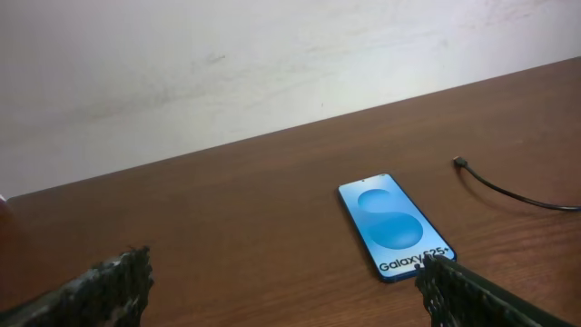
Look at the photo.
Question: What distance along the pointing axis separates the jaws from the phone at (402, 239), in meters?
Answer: 0.169

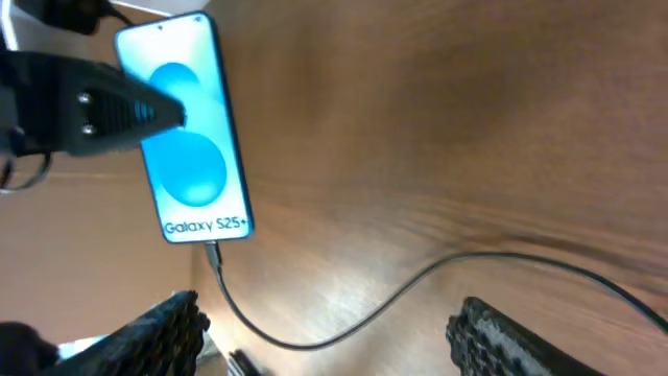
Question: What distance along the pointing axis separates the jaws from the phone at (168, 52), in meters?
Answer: 0.174

